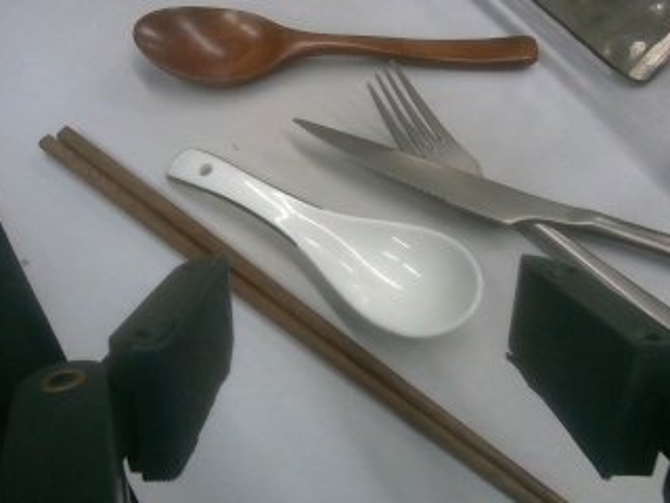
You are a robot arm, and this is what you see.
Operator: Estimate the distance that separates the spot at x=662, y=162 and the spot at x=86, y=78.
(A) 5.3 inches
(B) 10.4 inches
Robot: (B)
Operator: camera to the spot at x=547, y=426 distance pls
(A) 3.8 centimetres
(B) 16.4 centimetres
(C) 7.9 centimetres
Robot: (B)
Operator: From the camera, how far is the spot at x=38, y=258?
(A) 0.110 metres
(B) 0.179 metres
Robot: (B)
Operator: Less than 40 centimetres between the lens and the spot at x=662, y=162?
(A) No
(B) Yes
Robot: (B)
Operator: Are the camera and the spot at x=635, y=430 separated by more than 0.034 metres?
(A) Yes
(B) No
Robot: (A)
